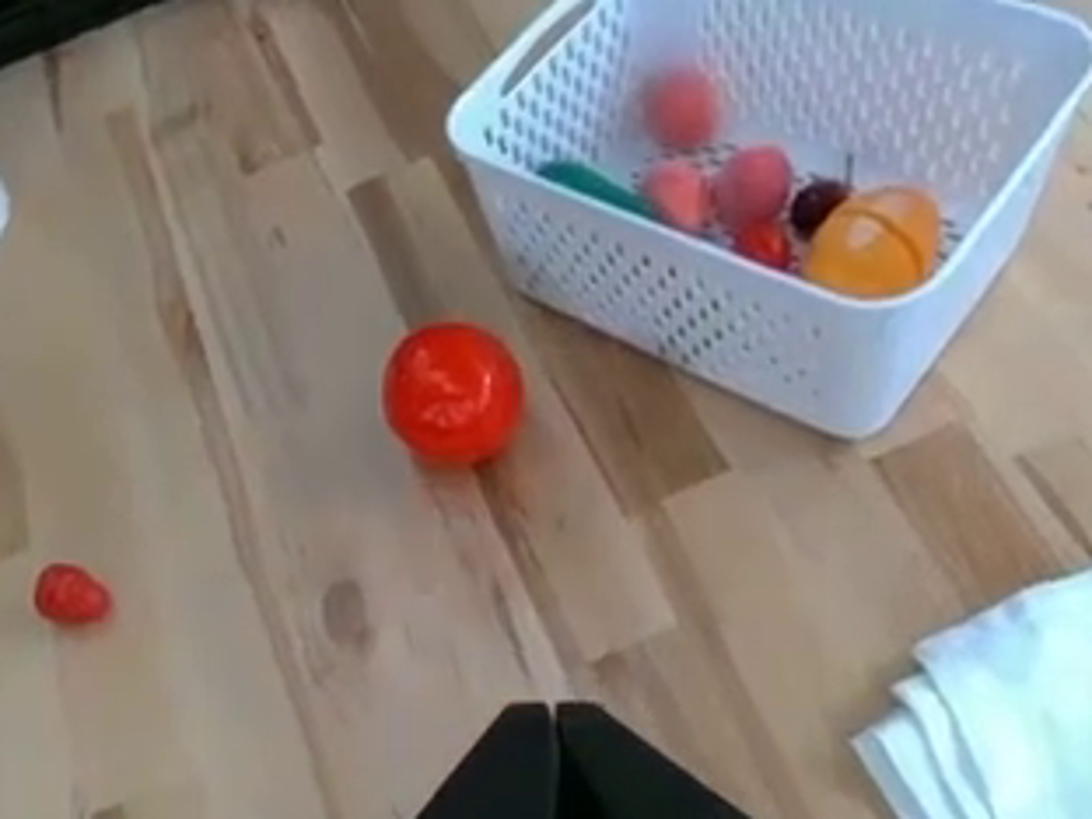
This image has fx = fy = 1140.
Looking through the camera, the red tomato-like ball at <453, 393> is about 42.4 cm away.
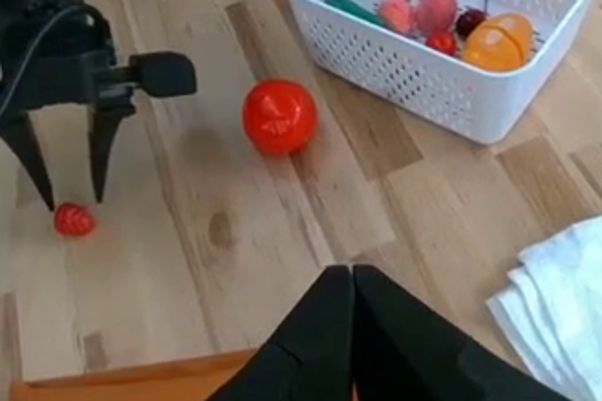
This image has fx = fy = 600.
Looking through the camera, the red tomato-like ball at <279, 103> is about 42.2 cm away.
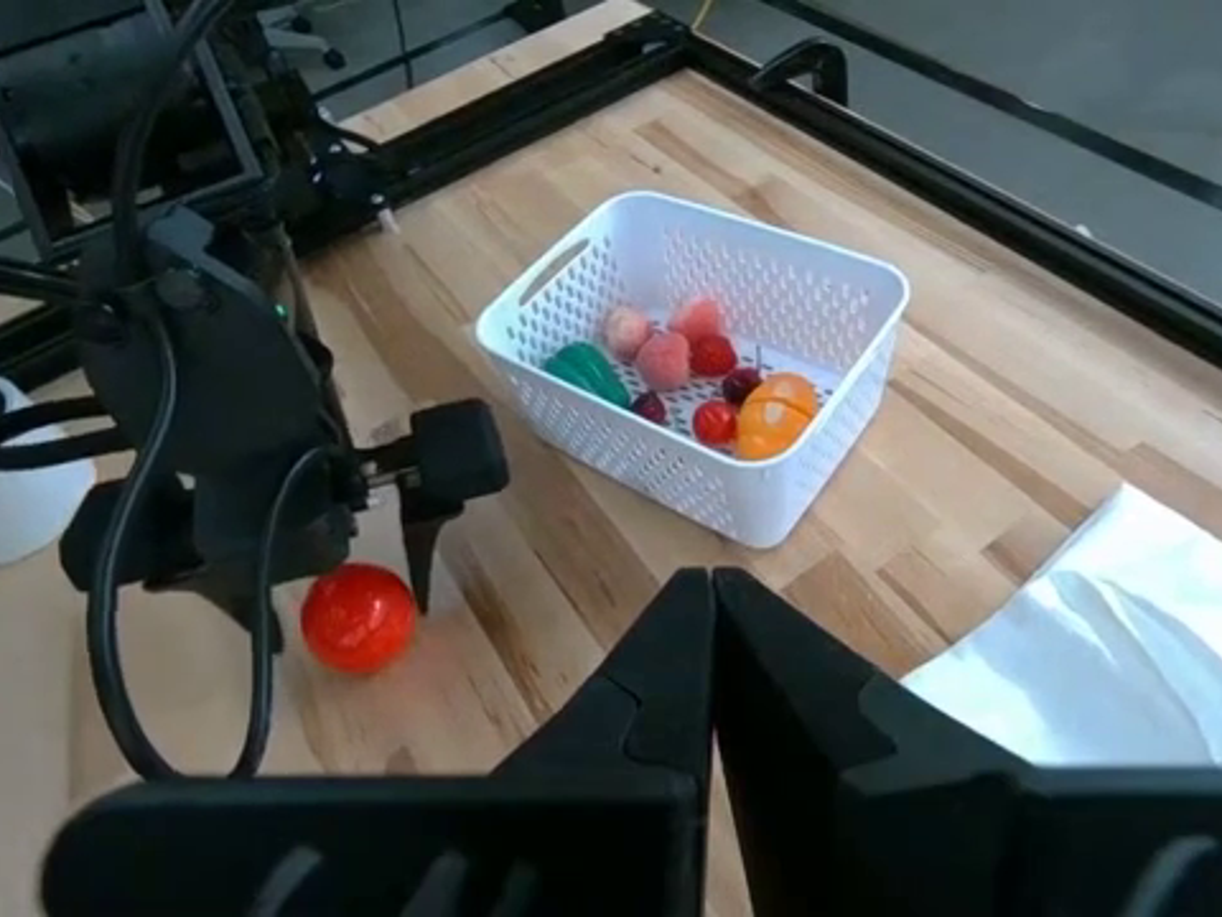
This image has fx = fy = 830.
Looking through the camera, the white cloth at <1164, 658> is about 32.6 cm away.
